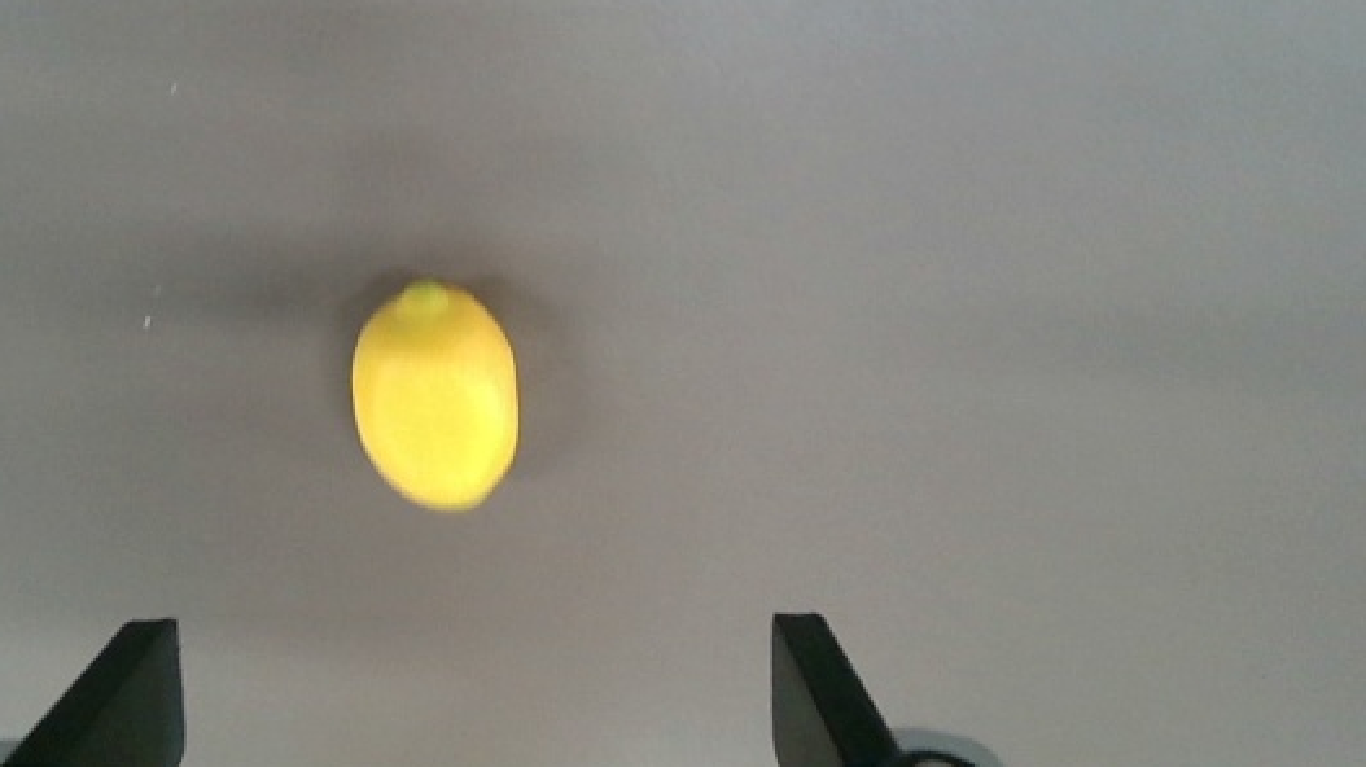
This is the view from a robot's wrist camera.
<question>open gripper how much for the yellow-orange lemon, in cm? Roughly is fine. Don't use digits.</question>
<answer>six centimetres</answer>
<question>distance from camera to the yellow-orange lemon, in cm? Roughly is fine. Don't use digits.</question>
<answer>thirty-six centimetres</answer>
